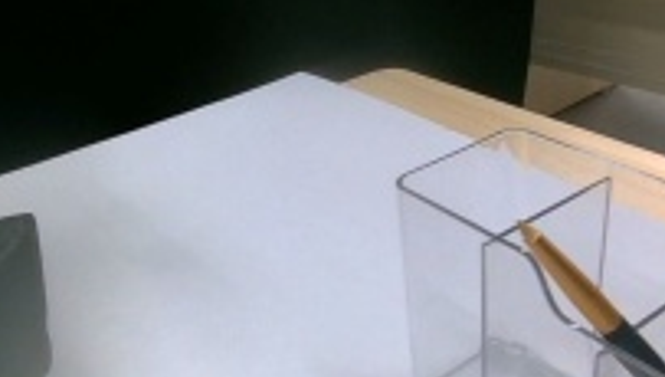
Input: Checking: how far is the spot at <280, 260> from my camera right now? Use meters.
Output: 0.384
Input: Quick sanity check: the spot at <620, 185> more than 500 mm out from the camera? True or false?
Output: false
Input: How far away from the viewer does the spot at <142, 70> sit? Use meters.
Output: 1.340
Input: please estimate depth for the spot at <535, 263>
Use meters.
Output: 0.196
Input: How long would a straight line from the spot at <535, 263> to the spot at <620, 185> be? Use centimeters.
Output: 5.9
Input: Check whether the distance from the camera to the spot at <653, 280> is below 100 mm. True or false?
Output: false
